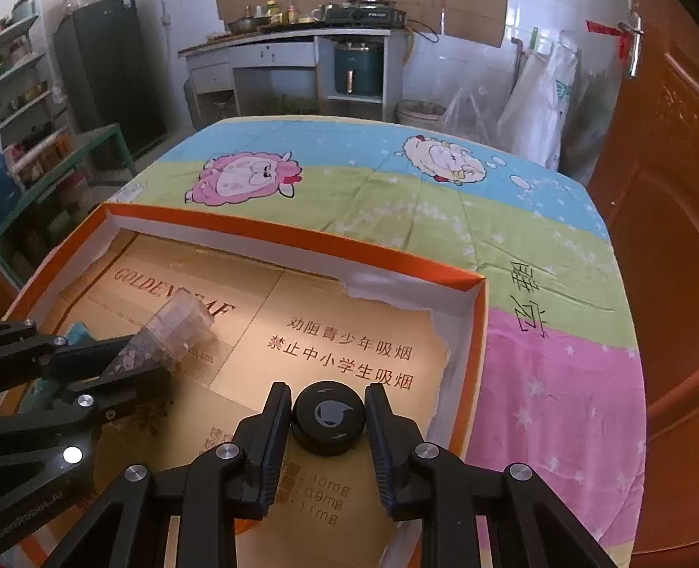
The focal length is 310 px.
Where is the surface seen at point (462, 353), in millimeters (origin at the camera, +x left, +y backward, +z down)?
(-51, -132, 30)

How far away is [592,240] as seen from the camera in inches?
8.83

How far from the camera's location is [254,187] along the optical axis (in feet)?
0.85

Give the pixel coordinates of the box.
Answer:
[479, 349]

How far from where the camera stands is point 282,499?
10.1 centimetres

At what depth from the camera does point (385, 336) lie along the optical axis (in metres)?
0.15

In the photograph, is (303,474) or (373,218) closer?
(303,474)

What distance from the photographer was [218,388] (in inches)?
5.18

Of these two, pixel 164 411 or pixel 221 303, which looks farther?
pixel 221 303

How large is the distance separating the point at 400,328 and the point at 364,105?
4.997 feet

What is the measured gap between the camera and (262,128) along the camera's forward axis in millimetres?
362

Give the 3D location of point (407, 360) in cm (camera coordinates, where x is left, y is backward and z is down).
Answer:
(-2.7, -14.1, 3.6)

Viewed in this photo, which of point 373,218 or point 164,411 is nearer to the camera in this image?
point 164,411

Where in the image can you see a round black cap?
[331, 420]

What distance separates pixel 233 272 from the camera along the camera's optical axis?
0.18m

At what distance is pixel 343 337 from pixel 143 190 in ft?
0.95

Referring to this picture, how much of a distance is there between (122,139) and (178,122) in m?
1.39

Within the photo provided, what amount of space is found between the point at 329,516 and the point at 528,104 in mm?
1257

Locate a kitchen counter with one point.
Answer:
(296, 42)

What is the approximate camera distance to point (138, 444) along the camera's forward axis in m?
0.11
